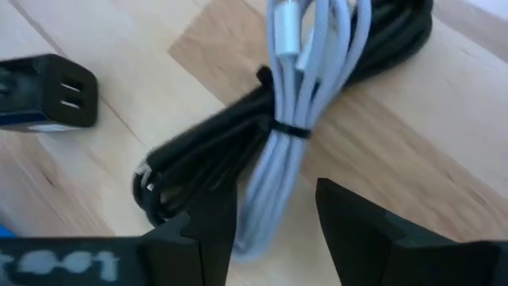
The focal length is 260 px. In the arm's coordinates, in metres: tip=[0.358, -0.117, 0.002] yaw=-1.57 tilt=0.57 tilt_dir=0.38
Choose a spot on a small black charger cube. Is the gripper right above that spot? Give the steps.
Small black charger cube: at (48, 86)
Going straight down, the gripper lands at: (279, 190)
Offset right in the image ~ -0.102 m
Offset up in the image ~ 0.047 m
Image right, in the arm's axes = (cos(yaw), sin(yaw)) = (cos(-1.57), sin(-1.57)) = (0.001, -1.000)
Image up, in the arm's axes = (-sin(yaw), cos(yaw)) = (1.000, 0.001)
Move = offset right * image right + offset up * image up = -0.102 * (0.001, -1.000) + 0.047 * (1.000, 0.001) = (0.047, 0.102) m
Target = tip + move = (0.358, -0.117) + (0.047, 0.102) = (0.405, -0.015) m
Distance to move = sqrt(0.047**2 + 0.102**2) = 0.112 m
Lined up (within 0.02 m)? 0.112 >= 0.02, so no
